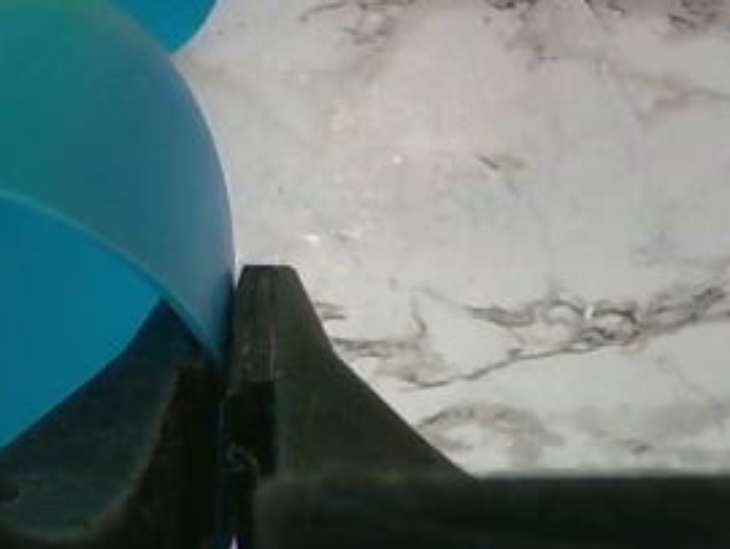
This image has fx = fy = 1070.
The spot at pixel 552,82 has a depth from the camera of 31 cm.
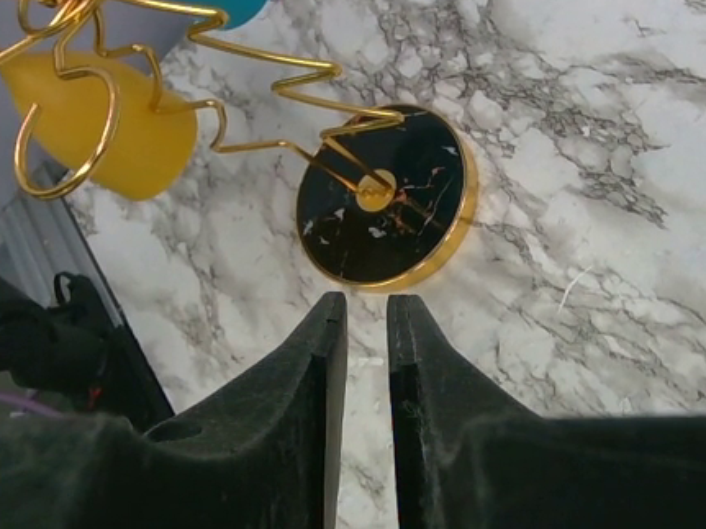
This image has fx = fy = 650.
The spot at pixel 421,144 has a depth from the camera of 49 cm.
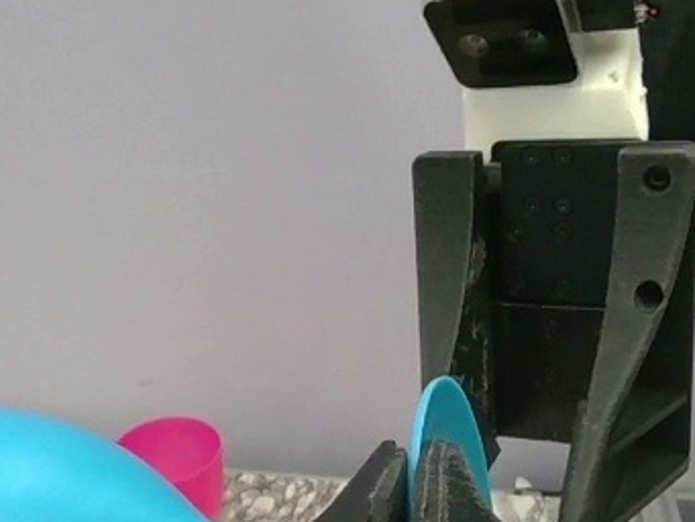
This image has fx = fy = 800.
The spot at pixel 634,82 has a depth from the camera of 25 cm.
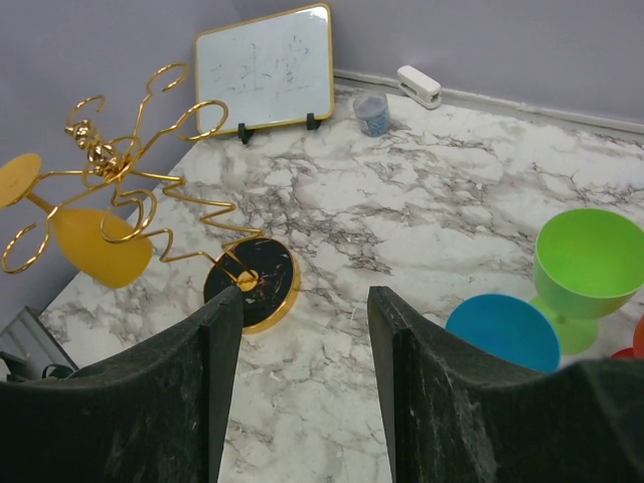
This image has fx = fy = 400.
The spot at pixel 479,50 has a depth from the camera of 61 cm.
